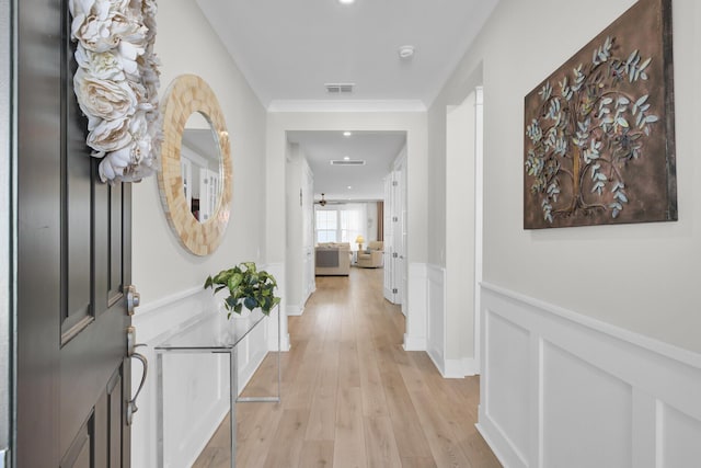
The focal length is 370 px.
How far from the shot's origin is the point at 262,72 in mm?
2971

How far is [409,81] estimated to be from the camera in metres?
3.15

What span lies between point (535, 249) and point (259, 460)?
5.65 ft

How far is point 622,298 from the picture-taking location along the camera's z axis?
109 cm

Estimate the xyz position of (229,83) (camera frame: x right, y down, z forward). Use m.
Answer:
(-0.83, -1.02, 2.54)

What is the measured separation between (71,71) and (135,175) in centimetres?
23

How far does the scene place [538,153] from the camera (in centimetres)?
155

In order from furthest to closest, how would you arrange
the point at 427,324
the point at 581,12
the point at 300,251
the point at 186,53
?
the point at 300,251
the point at 427,324
the point at 186,53
the point at 581,12

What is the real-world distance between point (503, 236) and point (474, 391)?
148 cm

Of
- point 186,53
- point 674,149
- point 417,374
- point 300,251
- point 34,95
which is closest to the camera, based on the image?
point 34,95

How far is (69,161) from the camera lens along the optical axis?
64 cm

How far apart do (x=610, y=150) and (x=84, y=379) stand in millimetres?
1445

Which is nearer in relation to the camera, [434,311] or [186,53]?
[186,53]

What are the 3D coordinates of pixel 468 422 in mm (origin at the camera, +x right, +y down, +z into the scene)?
(740, 1184, 2342)

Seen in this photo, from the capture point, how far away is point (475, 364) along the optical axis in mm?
3137

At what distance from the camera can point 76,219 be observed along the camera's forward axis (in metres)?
0.68

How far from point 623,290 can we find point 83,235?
1372mm

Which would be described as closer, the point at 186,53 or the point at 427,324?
the point at 186,53

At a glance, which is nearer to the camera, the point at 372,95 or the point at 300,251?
the point at 372,95

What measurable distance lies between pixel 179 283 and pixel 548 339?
5.34 ft

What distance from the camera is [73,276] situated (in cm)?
68

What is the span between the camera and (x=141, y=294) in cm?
143

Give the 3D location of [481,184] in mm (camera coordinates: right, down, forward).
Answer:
(1083, -408, 3082)
